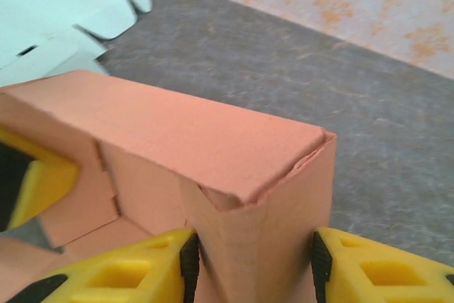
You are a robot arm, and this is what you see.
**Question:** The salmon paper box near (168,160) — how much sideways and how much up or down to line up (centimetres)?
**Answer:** 2.3 centimetres to the left, 2.9 centimetres up

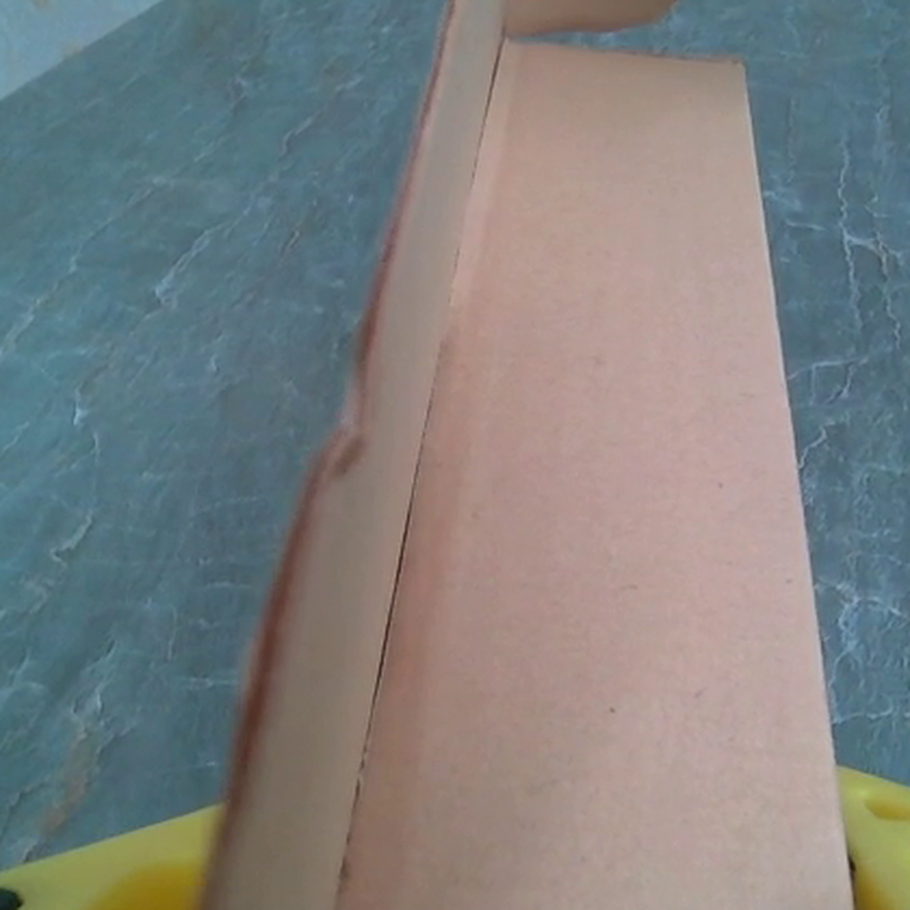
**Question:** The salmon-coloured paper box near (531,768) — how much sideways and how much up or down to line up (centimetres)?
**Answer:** 0.5 centimetres to the left, 2.2 centimetres up

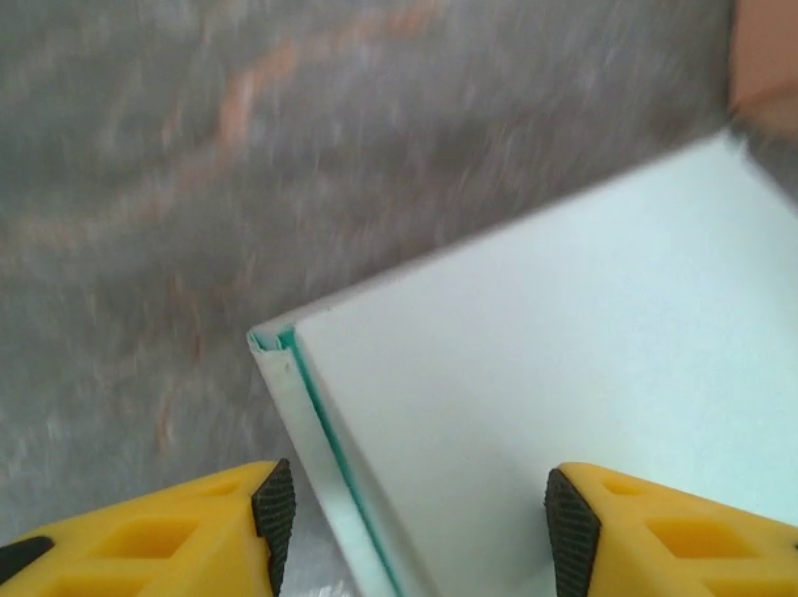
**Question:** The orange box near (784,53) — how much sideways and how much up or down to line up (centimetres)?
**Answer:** 14.1 centimetres to the right, 7.0 centimetres up

